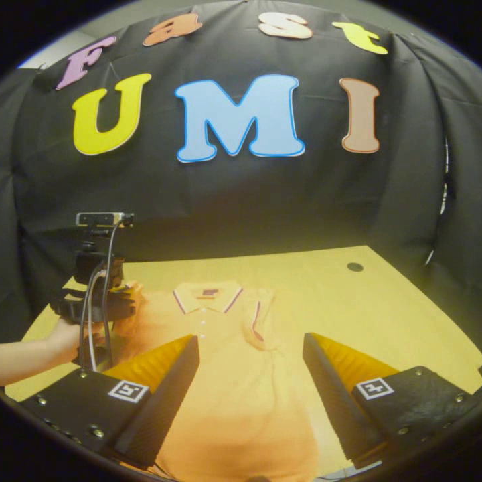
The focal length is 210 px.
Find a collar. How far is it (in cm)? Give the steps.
Location: (229, 290)
Edge pixels: (175, 298), (238, 296)
Apparent size = sqrt((238 - 175)**2 + (298 - 296)**2) = 63 px
Physical size ~ 15.7 cm
Depth = focal length * physical size / apparent size = 210 * 15.7 / 63 = 52.3 cm
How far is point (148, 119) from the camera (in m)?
0.459
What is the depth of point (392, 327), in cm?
37.5
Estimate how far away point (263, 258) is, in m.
0.703
